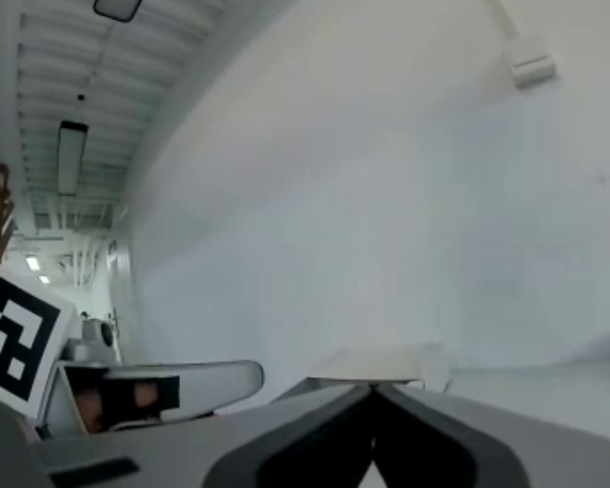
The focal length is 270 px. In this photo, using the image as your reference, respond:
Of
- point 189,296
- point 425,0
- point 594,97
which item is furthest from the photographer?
point 189,296

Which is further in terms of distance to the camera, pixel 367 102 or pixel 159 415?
pixel 367 102

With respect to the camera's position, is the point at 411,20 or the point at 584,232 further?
the point at 411,20

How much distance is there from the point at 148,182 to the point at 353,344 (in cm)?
202.4

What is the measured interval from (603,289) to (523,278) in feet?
0.488

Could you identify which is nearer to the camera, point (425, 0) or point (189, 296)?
point (425, 0)

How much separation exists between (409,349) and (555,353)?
0.959ft

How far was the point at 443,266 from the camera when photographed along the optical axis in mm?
496

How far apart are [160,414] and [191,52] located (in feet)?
6.870

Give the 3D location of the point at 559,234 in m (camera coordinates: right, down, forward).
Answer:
(0.436, -0.019, 0.335)

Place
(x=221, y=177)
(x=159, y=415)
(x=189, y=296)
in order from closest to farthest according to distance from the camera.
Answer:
(x=159, y=415), (x=221, y=177), (x=189, y=296)

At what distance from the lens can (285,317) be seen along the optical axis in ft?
2.781

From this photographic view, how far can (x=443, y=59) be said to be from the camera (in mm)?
480

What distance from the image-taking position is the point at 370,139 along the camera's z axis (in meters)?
0.621

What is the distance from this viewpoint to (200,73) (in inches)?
56.13

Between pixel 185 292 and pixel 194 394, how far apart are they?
4.585ft

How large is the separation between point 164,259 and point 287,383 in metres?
1.214

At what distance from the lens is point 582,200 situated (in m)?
0.303

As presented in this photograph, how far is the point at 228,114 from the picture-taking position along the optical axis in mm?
1130

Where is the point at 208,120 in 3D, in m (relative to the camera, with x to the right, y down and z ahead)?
(-0.485, -0.594, 1.266)

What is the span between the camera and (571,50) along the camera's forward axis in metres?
0.286

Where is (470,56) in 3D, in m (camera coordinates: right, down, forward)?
(0.333, -0.416, 0.437)

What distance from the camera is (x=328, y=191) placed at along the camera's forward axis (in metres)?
0.718
